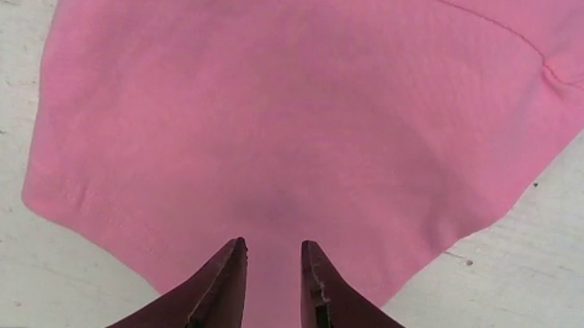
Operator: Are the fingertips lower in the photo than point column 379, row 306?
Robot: no
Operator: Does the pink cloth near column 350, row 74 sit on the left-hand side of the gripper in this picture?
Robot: no
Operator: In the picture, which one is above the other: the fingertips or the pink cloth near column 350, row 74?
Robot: the pink cloth near column 350, row 74
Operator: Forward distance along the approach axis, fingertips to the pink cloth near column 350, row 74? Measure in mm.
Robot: 71
